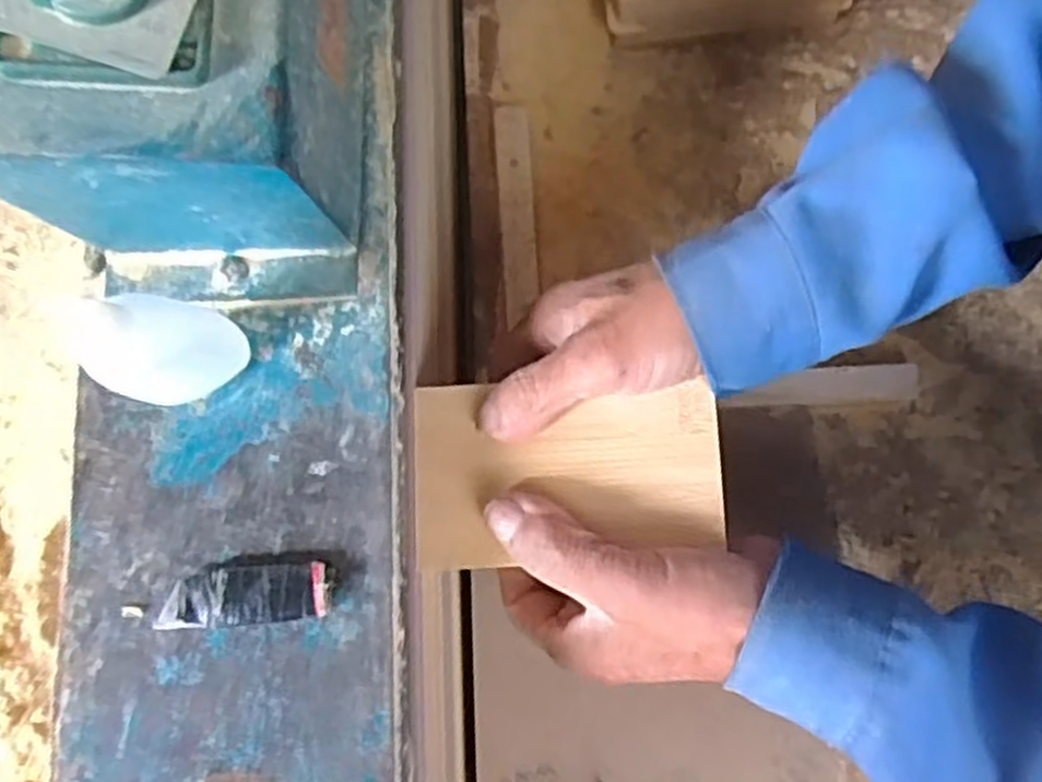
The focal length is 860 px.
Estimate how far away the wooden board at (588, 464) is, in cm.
35.7
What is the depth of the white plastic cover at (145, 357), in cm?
29.7
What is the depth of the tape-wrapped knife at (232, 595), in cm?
31.9
